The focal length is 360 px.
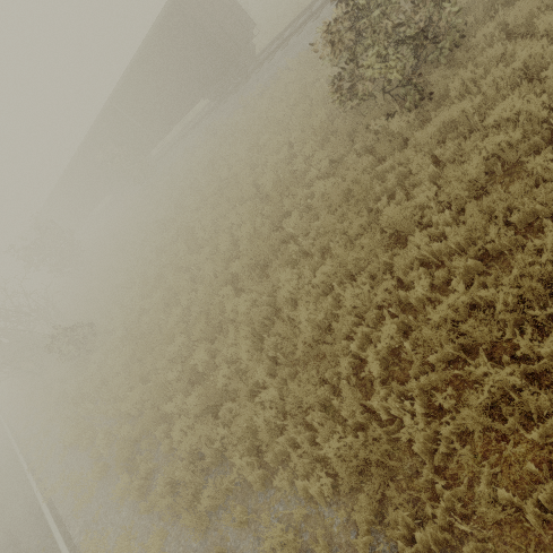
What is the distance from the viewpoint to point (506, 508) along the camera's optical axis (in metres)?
3.53

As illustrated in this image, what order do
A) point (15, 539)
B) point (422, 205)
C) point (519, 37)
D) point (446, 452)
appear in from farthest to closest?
point (15, 539), point (519, 37), point (422, 205), point (446, 452)

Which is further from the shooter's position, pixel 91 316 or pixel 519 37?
pixel 91 316

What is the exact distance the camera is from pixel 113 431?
34.9ft

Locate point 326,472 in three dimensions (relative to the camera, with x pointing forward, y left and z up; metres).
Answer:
(5.52, -0.78, -3.08)

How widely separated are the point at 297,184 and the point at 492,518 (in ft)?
28.4

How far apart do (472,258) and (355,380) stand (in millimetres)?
2667

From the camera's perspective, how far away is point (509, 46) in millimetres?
6932

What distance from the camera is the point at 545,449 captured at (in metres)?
3.80

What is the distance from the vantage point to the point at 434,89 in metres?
7.88

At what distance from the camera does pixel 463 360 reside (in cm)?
493

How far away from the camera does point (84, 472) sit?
11.5 meters

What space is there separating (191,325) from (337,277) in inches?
217

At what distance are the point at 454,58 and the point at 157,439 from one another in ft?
37.7

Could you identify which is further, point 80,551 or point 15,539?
point 15,539

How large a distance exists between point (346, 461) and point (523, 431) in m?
2.26

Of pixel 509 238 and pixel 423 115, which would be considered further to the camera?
pixel 423 115

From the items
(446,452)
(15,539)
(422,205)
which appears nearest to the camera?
(446,452)

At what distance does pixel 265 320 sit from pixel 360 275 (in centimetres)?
251

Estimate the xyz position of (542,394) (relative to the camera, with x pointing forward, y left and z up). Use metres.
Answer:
(3.83, -2.88, -1.28)

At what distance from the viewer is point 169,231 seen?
58.3ft

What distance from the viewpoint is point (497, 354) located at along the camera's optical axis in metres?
4.66

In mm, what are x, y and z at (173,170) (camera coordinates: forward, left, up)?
(23603, 6569, 6746)
